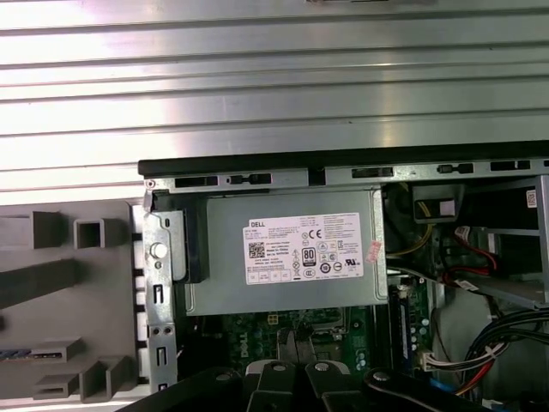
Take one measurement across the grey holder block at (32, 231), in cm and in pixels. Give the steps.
Actual size ≈ 3.6 cm
Endpoints: (31, 212), (33, 248)
Size in the image = √((33 − 31)² + (248 − 212)²) = 36 px
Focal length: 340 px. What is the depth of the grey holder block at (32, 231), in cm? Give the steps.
Depth = focal length × actual size / size in the image = 340 × 3.6 / 36 = 34.0 cm
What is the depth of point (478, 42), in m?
0.39
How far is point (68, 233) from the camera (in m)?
0.37
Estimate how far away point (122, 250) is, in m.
0.37
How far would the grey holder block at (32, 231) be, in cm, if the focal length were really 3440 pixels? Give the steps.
Depth = focal length × actual size / size in the image = 3440 × 3.6 / 36 = 344.0 cm
